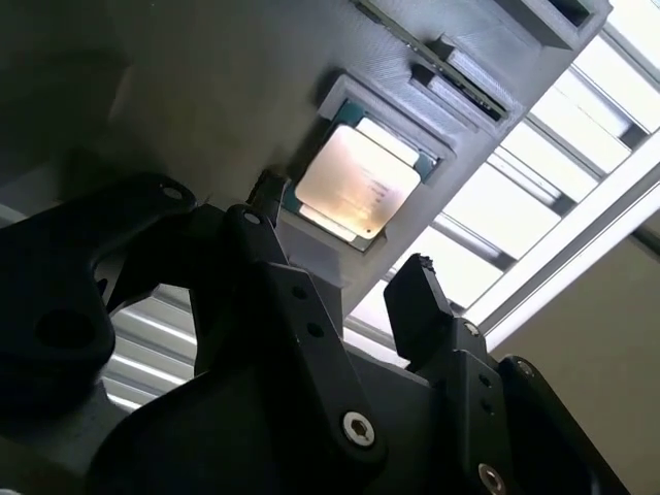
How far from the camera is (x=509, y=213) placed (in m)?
0.201

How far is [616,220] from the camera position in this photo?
202 millimetres

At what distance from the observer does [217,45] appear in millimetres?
153

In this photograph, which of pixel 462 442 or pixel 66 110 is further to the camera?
pixel 66 110

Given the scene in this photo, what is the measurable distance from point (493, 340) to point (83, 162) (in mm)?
236

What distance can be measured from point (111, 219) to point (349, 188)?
101 millimetres

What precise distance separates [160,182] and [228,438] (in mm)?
69

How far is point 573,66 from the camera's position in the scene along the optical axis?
165 mm

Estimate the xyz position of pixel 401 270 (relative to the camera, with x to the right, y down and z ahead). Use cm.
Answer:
(2.7, 0.9, 15.1)

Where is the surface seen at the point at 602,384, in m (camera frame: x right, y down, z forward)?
(0.362, 0.182, 0.534)

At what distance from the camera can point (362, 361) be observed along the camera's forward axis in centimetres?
8.6

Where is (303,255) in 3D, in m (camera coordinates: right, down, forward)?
(-0.013, 0.004, 0.202)

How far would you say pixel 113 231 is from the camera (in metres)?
0.082

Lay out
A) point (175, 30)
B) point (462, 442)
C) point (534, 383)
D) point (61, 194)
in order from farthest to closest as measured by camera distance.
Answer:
point (61, 194)
point (175, 30)
point (534, 383)
point (462, 442)

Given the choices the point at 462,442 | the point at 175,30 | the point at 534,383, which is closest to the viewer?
the point at 462,442

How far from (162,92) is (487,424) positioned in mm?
160

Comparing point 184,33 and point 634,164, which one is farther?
point 634,164

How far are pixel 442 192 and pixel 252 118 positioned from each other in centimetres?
9.0

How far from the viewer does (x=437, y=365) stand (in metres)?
0.102

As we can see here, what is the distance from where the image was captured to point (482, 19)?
14.9 centimetres

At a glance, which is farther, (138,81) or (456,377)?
(138,81)

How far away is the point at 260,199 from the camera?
133mm
